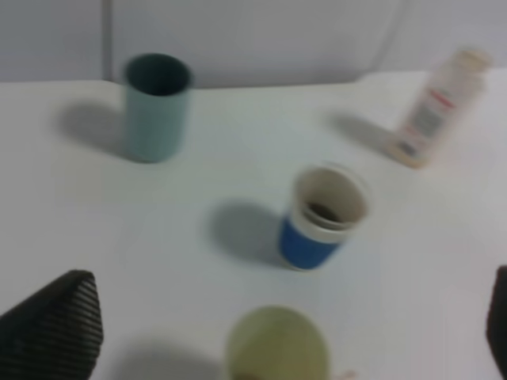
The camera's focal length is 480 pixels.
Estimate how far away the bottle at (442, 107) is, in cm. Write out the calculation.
True size ≈ 4.8 cm
Opposite edges: (422, 92), (457, 118)
Size in the image = √((457 − 422)² + (118 − 92)²) = 44 px
Depth = focal length × true size ÷ size in the image = 480 × 4.8 ÷ 44 = 52.4 cm
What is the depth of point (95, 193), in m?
0.487
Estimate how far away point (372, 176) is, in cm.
61.3
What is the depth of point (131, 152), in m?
0.532
